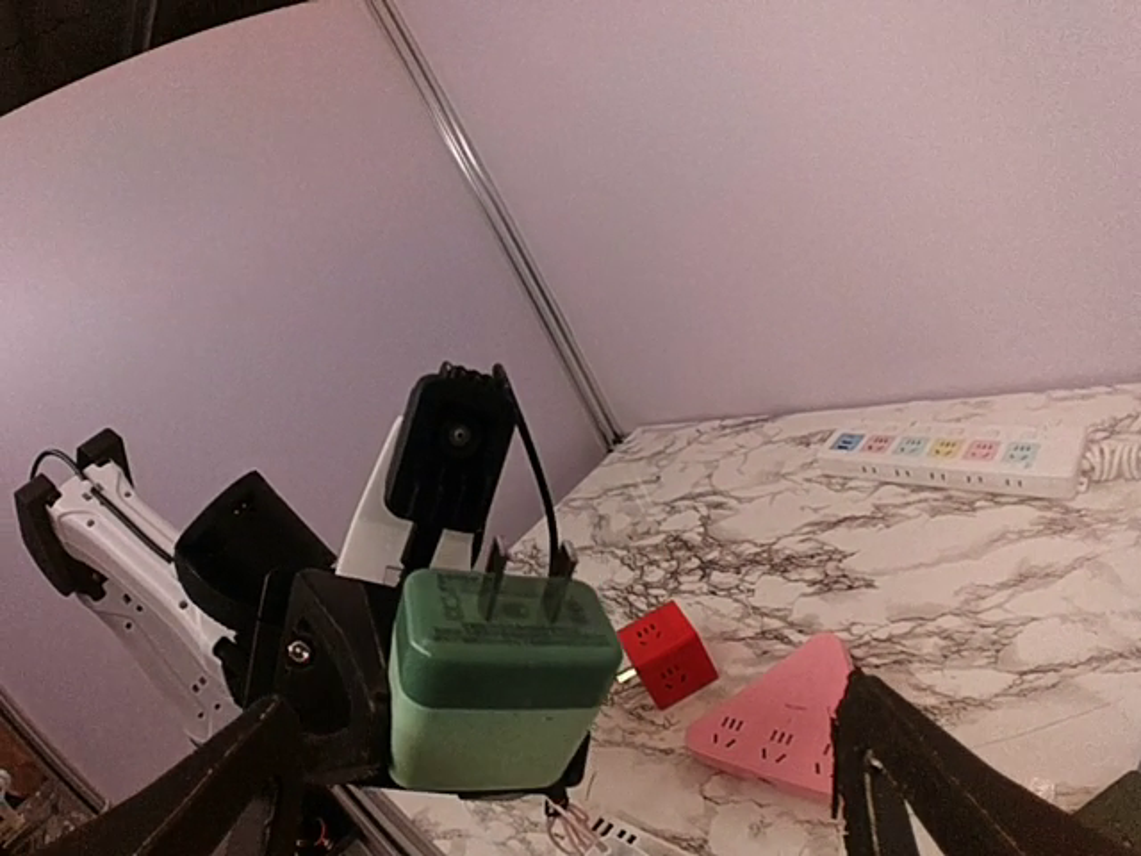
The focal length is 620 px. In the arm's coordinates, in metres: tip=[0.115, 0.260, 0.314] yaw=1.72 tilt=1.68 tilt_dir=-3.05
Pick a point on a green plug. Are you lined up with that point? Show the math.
Green plug: at (501, 678)
Where the gripper would land if it went straight down: below the image
Error right in the image: about -0.008 m
Error up in the image: about 0.009 m
Image right, in the arm's axes = (cos(yaw), sin(yaw)) = (cos(1.72), sin(1.72)) = (-0.149, 0.989)
Image up, in the arm's axes = (-sin(yaw), cos(yaw)) = (-0.989, -0.149)
Move = error right * image right + error up * image up = -0.008 * (-0.149, 0.989) + 0.009 * (-0.989, -0.149) = (-0.008, -0.009) m
Goal = tip + move = (0.115, 0.260) + (-0.008, -0.009) = (0.107, 0.251) m
Length of the move = sqrt((-0.008)^2 + (-0.009)^2) = 0.012 m
Lined up (within 0.02 m)? 0.012 < 0.02, so yes
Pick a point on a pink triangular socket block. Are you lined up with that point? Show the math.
Pink triangular socket block: at (771, 735)
Where the gripper would land if it went straight down: below the image
Error right in the image: about 0.022 m
Error up in the image: about 0.202 m
Image right, in the arm's axes = (cos(yaw), sin(yaw)) = (cos(1.72), sin(1.72)) = (-0.149, 0.989)
Image up, in the arm's axes = (-sin(yaw), cos(yaw)) = (-0.989, -0.149)
Move = error right * image right + error up * image up = 0.022 * (-0.149, 0.989) + 0.202 * (-0.989, -0.149) = (-0.203, -0.008) m
Goal = tip + move = (0.115, 0.260) + (-0.203, -0.008) = (-0.088, 0.252) m
Length of the move = sqrt((-0.203)^2 + (-0.008)^2) = 0.203 m
Lined up (within 0.02 m)? 0.203 >= 0.02, so no
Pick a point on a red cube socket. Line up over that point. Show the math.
Red cube socket: at (664, 646)
Where the gripper would land if it went straight down: below the image
Error right in the image: about -0.031 m
Error up in the image: about 0.311 m
Image right, in the arm's axes = (cos(yaw), sin(yaw)) = (cos(1.72), sin(1.72)) = (-0.149, 0.989)
Image up, in the arm's axes = (-sin(yaw), cos(yaw)) = (-0.989, -0.149)
Move = error right * image right + error up * image up = -0.031 * (-0.149, 0.989) + 0.311 * (-0.989, -0.149) = (-0.303, -0.077) m
Goal = tip + move = (0.115, 0.260) + (-0.303, -0.077) = (-0.188, 0.183) m
Length of the move = sqrt((-0.303)^2 + (-0.077)^2) = 0.313 m
Lined up before the move (within 0.02 m)? 0.313 >= 0.02, so no
